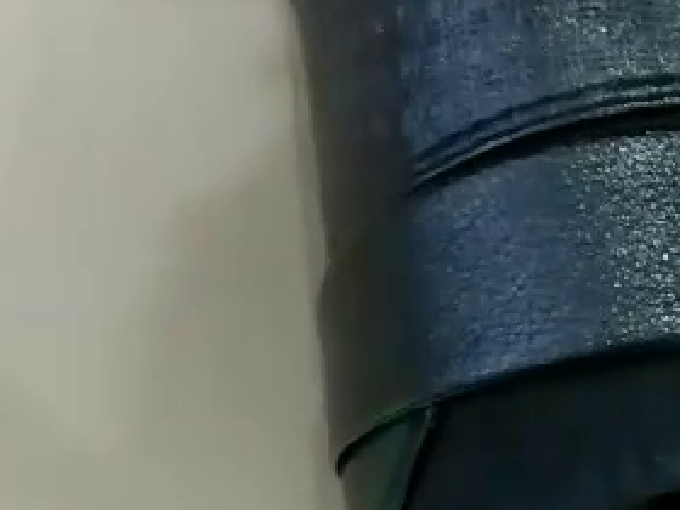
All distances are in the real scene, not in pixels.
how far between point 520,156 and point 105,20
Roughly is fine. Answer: 4 inches
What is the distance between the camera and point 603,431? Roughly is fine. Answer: 3 inches
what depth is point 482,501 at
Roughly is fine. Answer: 4 inches
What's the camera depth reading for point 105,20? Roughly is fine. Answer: 6 inches
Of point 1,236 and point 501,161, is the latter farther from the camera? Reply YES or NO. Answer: NO
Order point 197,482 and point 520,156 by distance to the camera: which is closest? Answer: Point 520,156
